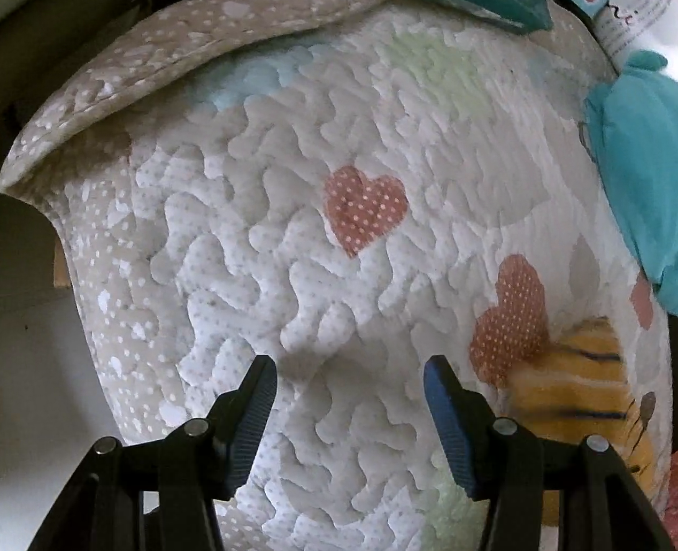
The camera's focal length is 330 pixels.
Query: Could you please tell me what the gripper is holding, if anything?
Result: Nothing
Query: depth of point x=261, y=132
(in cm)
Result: 13.9 centimetres
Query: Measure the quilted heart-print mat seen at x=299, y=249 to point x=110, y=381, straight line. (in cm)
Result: 10.4 centimetres
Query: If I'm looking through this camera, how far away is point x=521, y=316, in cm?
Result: 18.8 centimetres
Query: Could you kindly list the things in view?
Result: Quilted cover, teal item, black gripper fingers, yellow-orange striped shape
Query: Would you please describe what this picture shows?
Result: Two open black gripper fingers point over a pale quilted cover with red dotted hearts and a beige spotted border, with a teal item at the right and a yellow-orange area with dark stripes at the lower right.
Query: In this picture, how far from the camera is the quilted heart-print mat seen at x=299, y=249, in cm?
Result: 13.8 centimetres
